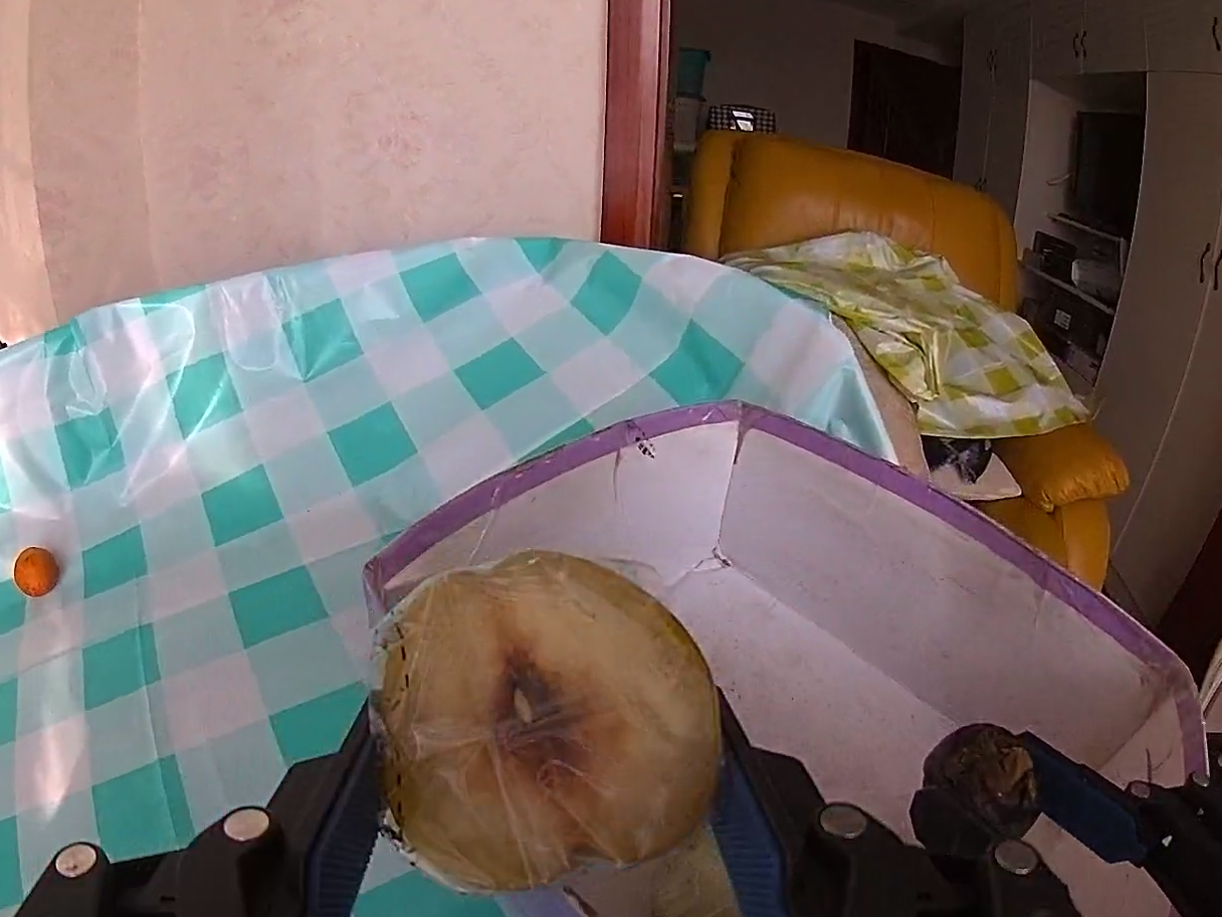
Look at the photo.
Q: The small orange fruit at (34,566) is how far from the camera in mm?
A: 340 millimeters.
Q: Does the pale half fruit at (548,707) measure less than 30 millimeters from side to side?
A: Nope.
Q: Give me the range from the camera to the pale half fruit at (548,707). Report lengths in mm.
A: 100 millimeters.
